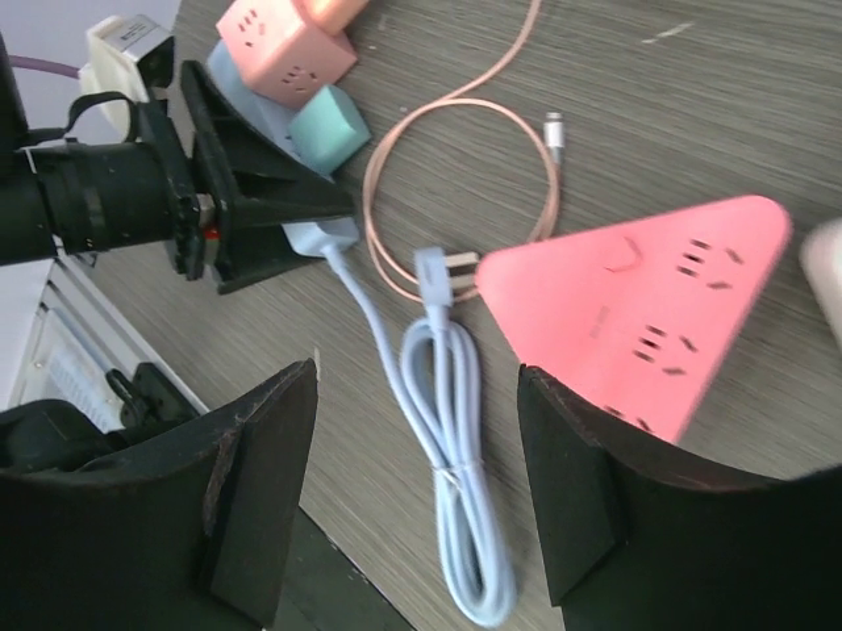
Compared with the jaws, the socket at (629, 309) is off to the right.
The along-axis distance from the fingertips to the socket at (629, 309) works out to 7 cm.
